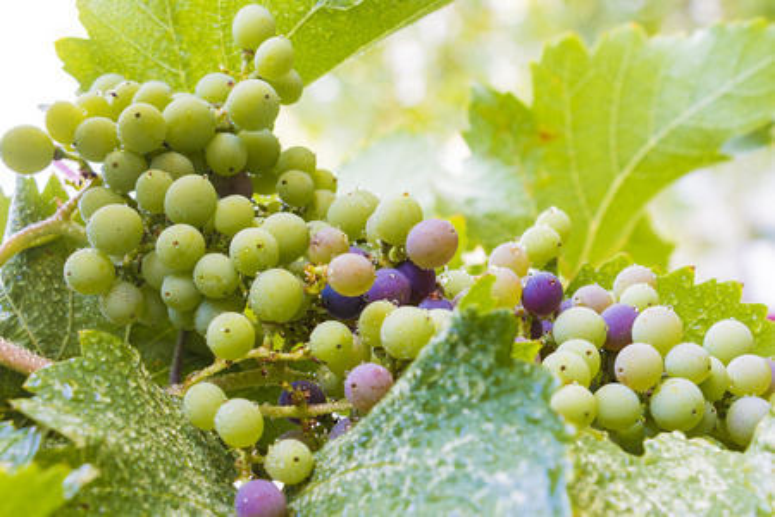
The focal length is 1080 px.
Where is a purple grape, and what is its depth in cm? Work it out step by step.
Position in the image: (367, 385)
Opposite edges: (352, 404), (384, 367)
Apparent size = √((384 − 352)² + (404 − 367)²) = 49 px
Physical size ≈ 1.1 cm
Depth = focal length × physical size ÷ apparent size = 1080 × 1.1 ÷ 49 = 24.2 cm
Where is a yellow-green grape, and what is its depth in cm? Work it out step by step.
Position in the image: (238, 423)
Opposite edges: (226, 402), (254, 443)
Apparent size = √((254 − 226)² + (443 − 402)²) = 50 px
Physical size ≈ 1.1 cm
Depth = focal length × physical size ÷ apparent size = 1080 × 1.1 ÷ 50 = 23.8 cm
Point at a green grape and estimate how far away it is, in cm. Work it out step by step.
Position in the image: (581, 326)
Opposite edges: (555, 323), (607, 330)
Apparent size = √((607 − 555)² + (330 − 323)²) = 52 px
Physical size ≈ 1.3 cm
Depth = focal length × physical size ÷ apparent size = 1080 × 1.3 ÷ 52 = 27.0 cm
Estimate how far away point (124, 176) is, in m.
0.270
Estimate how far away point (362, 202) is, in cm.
27.5
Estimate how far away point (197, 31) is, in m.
0.326
